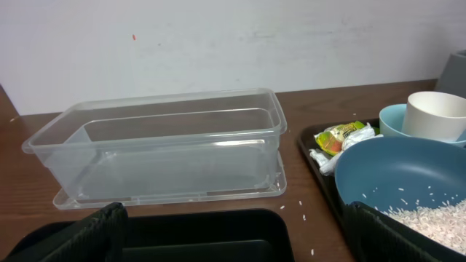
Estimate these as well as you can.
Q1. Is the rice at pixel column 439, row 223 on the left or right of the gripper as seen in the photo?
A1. right

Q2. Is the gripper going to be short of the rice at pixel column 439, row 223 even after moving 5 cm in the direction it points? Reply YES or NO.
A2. YES

